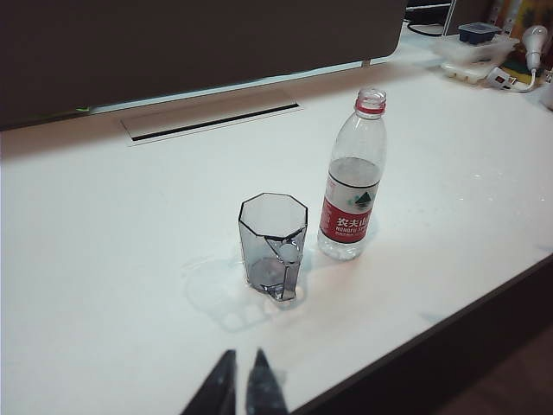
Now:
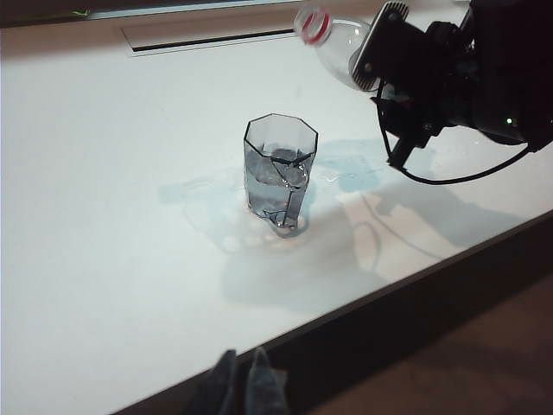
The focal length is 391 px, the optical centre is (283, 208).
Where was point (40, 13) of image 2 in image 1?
[45, 112]
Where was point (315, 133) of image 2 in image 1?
[305, 208]
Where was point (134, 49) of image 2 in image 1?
[133, 139]
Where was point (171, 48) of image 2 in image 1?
[169, 135]
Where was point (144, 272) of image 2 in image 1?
[148, 359]
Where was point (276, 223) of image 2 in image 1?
[275, 297]
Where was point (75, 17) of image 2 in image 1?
[78, 113]
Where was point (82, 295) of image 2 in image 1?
[87, 387]
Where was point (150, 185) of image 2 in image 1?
[152, 268]
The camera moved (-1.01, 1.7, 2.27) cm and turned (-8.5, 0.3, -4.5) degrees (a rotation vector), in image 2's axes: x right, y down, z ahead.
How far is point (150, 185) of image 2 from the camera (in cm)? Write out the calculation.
Same point in image 1: (152, 268)
Lens distortion: small
With the camera's turn undone = (152, 268) rotated by (8.5, -0.3, 4.5) degrees = (149, 199)
Shift in y = 199 − 185 = 14 px
Pixels from centre = 199 − 208 = -9 px
Depth = (focal length × move down − pixels from centre × move ahead) / shift = (391 × 1.7 − (-9) × 2.27) / 14 = (664.7 − (-20.43)) / 14 = 685.13 / 14 = 48.9 cm
